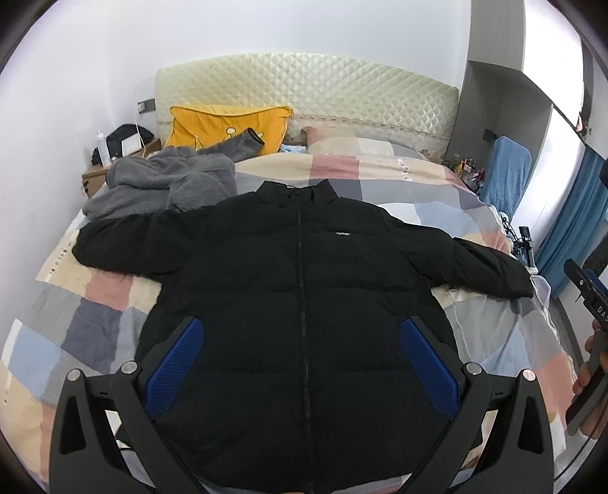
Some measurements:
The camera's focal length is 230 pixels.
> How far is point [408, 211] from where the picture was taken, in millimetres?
691 mm
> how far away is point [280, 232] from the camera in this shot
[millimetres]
517 mm
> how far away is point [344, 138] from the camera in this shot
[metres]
0.989 m
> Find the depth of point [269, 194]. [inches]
23.7 in
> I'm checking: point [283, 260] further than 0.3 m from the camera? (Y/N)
Y
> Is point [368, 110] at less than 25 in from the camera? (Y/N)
N
